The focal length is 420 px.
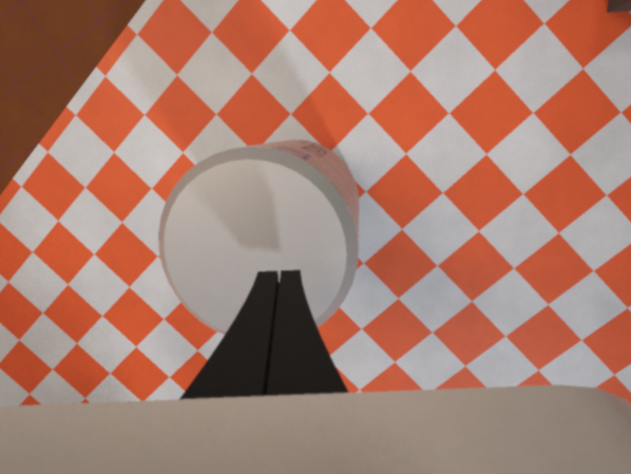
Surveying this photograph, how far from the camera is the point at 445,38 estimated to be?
224 mm

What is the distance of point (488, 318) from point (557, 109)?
12.6 centimetres

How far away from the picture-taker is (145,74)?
0.245 metres

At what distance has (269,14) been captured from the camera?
230mm

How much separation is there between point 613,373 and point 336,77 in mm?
246

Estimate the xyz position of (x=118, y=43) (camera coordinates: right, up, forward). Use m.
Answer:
(-0.114, 0.112, 0.242)

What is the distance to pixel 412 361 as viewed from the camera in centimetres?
27.3

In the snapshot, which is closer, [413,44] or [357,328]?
[413,44]

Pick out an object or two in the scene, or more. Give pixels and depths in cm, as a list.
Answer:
- can (261, 228): 14.6 cm

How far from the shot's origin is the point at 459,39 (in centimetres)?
22.4

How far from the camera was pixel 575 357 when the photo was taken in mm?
261

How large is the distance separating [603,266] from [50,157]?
0.342 metres

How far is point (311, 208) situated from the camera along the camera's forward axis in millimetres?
142

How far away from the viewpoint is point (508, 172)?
238 millimetres

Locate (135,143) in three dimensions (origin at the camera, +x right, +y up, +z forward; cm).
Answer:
(-11.0, 5.7, 25.5)

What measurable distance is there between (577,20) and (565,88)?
0.033 metres

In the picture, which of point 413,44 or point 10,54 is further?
point 10,54
